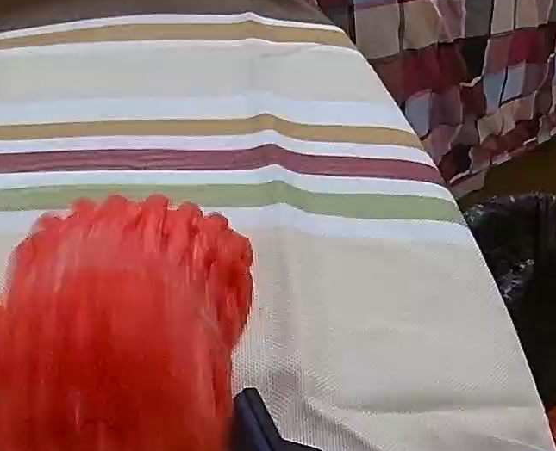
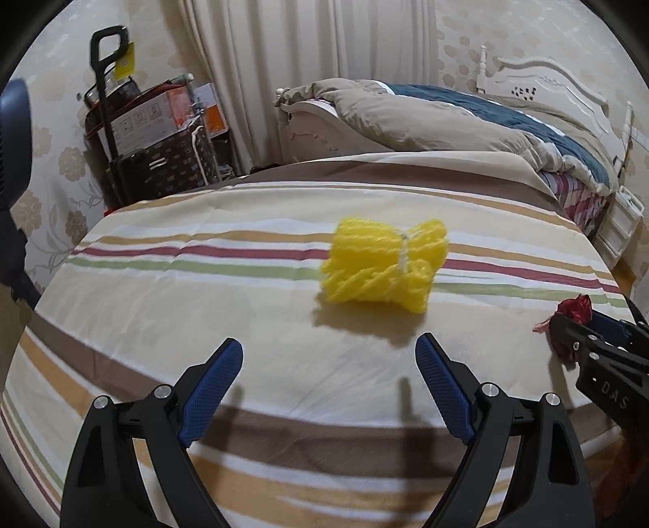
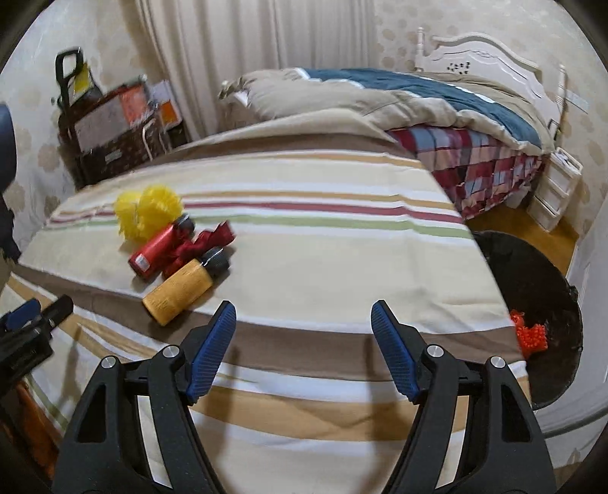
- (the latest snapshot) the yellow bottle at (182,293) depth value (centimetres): 13.7
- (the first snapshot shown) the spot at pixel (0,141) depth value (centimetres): 19.3
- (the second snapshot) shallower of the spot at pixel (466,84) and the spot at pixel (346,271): spot at pixel (346,271)
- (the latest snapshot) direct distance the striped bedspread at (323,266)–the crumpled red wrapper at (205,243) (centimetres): 9.1
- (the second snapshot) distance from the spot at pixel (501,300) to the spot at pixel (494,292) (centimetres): 0.8
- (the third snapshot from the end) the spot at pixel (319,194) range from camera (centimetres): 18.2
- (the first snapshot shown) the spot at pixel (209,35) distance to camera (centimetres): 26.1
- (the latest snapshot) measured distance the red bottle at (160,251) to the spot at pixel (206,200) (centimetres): 9.3
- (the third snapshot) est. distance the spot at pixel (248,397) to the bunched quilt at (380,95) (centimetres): 50.9
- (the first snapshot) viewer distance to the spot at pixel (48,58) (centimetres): 24.1
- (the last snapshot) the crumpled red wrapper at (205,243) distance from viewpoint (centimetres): 16.9
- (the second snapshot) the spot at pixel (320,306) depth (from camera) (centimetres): 16.0
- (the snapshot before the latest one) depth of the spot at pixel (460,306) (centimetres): 15.0
